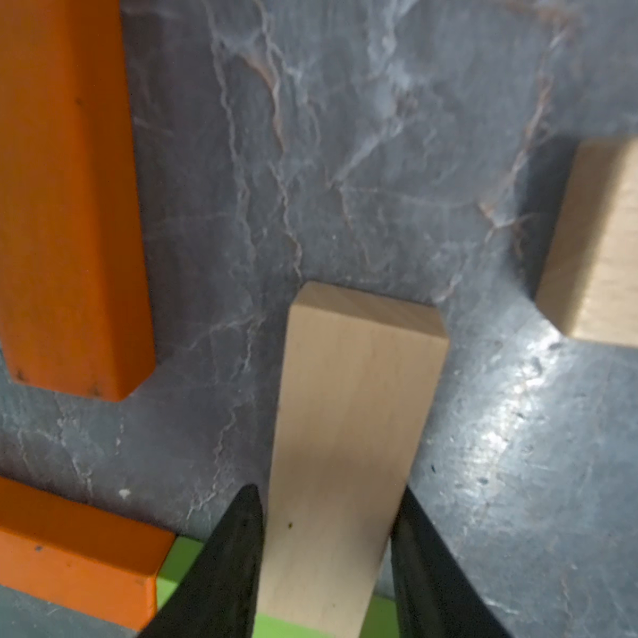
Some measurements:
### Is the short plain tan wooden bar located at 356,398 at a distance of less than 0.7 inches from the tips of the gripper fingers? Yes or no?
no

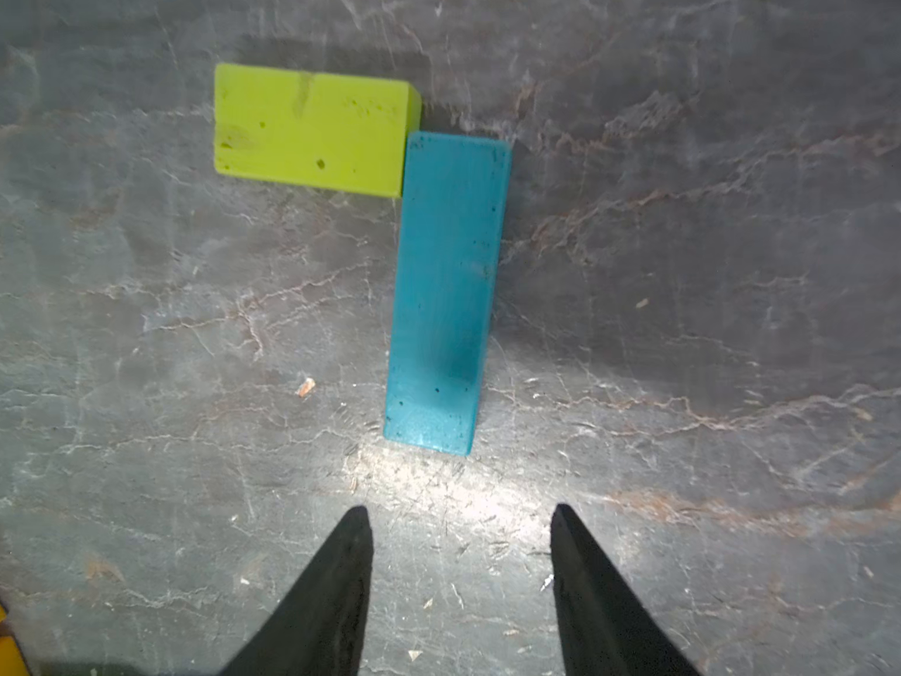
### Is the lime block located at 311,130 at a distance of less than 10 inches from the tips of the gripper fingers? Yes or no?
yes

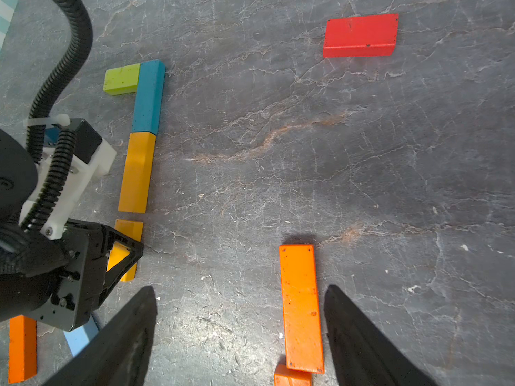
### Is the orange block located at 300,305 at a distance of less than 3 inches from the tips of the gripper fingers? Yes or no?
no

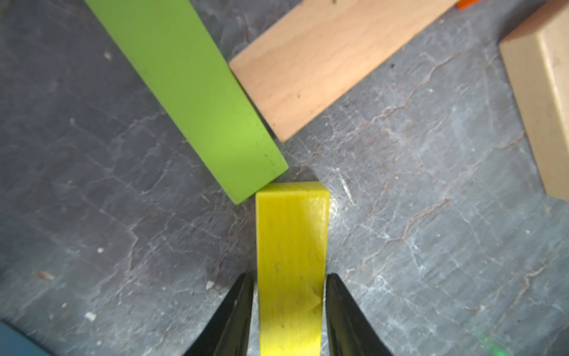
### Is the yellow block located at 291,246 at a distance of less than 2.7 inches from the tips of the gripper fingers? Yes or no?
yes

